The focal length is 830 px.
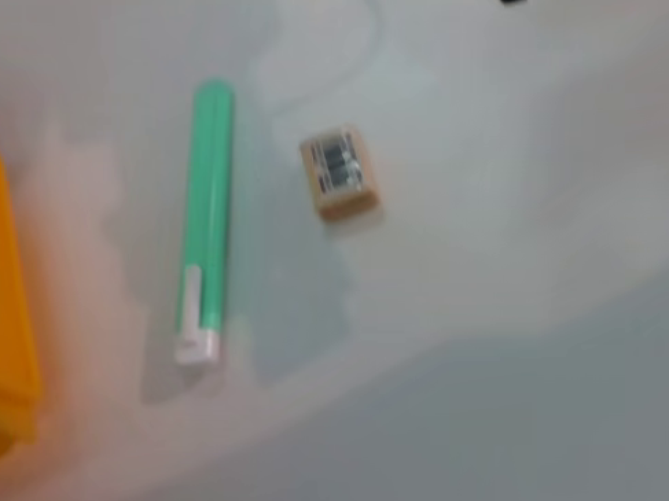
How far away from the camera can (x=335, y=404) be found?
0.914 ft

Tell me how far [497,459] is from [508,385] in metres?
0.02

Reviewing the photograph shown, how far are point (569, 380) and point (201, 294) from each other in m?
0.13

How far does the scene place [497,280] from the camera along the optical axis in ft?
0.93

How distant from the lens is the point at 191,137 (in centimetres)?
33.8

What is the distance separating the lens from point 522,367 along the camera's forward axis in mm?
267

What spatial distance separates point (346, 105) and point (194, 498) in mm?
160

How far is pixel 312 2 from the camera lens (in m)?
0.36

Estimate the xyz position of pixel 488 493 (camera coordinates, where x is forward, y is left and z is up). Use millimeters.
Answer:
(253, -46, -73)

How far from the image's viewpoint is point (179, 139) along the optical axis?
0.35 m

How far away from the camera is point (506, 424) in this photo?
0.26 meters

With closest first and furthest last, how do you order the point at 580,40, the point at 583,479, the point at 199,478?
the point at 583,479, the point at 199,478, the point at 580,40

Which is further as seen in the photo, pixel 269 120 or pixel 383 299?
pixel 269 120

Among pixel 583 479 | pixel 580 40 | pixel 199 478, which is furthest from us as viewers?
pixel 580 40

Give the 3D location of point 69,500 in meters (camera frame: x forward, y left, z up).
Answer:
(0.290, 0.090, -0.085)

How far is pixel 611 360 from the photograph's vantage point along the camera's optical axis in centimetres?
26.0

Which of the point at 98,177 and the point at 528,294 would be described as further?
the point at 98,177

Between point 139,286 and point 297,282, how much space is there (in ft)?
0.21

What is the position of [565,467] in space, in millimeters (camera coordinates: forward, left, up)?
(250, -69, -65)

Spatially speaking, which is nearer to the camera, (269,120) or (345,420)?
(345,420)

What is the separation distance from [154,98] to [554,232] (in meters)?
0.18

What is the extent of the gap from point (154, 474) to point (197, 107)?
14.6cm

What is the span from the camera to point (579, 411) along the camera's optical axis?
0.26m
